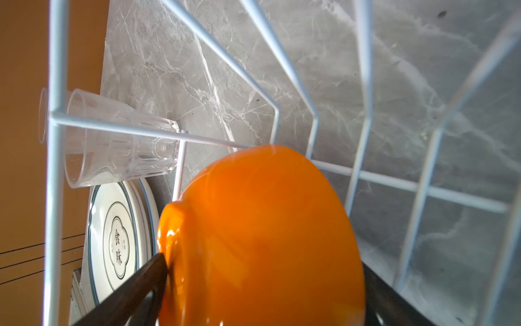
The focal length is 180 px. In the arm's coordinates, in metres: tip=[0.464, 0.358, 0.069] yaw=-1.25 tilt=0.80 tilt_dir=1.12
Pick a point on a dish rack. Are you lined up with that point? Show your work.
Dish rack: pixel (465, 199)
Going straight down, the gripper lands at: (252, 262)
Error right in the picture ~ 0.088 m
Error up in the picture ~ 0.032 m
Picture right, in the arm's axes = (cos(yaw), sin(yaw)) = (cos(-1.25), sin(-1.25)) = (0.315, -0.949)
Picture up, in the arm's axes = (-sin(yaw), cos(yaw)) = (0.949, 0.315)
Move = error right * picture right + error up * picture up = 0.088 * (0.315, -0.949) + 0.032 * (0.949, 0.315) = (0.058, -0.073) m
Goal = tip + move = (0.464, 0.358) + (0.058, -0.073) = (0.522, 0.285) m
Length of the move = sqrt(0.058**2 + (-0.073)**2) = 0.093 m
Lined up (within 0.02 m)? 0.093 >= 0.02, so no
